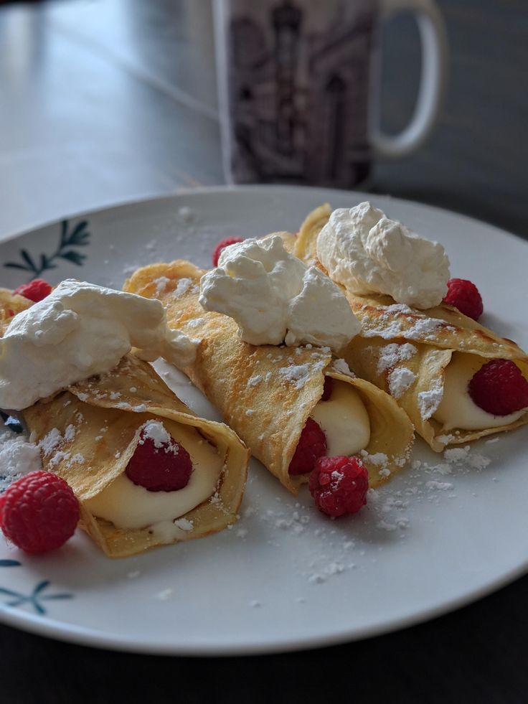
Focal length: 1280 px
> What width must the gripper clear to close on the fresh red raspberry seen at [159, 465]? A rough figure will do.
2 centimeters
> Give me a length estimate for the whipped cream dollop seen at [277, 296]. A rough figure will do.
6 centimeters
